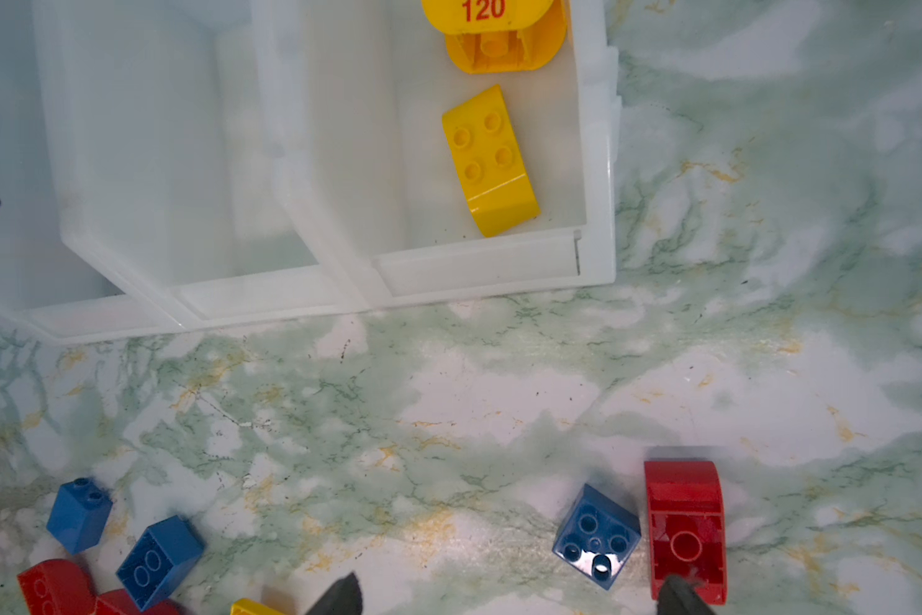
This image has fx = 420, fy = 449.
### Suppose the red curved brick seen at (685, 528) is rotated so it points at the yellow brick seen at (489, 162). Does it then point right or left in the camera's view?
left

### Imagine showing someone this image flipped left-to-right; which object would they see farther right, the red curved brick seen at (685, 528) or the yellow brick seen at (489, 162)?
the yellow brick

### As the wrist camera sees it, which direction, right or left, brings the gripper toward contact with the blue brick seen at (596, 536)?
right

